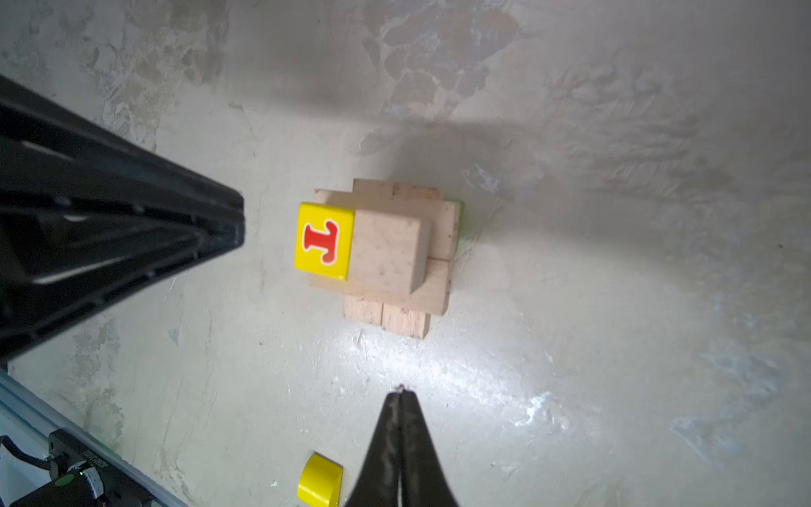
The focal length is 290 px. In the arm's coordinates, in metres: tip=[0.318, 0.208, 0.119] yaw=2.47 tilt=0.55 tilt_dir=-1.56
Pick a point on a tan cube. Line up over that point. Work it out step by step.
Tan cube: at (389, 252)
Where the gripper would land: (453, 323)
Offset right in the picture ≈ -0.012 m
Offset up in the picture ≈ 0.048 m
Picture right, in the arm's axes = (cos(yaw), sin(yaw)) = (cos(2.47), sin(2.47)) = (-0.783, 0.622)
Picture up, in the arm's axes = (-sin(yaw), cos(yaw)) = (-0.622, -0.783)
Move = offset right × picture right + offset up × picture up = -0.012 × (-0.783, 0.622) + 0.048 × (-0.622, -0.783) = (-0.020, -0.045) m
New position = tip + move = (0.318, 0.208) + (-0.020, -0.045) = (0.298, 0.163) m
Distance to move = √((-0.020)² + (-0.045)²) = 0.049 m
Lined up already (within 0.02 m)? 0.049 ≥ 0.02, so no
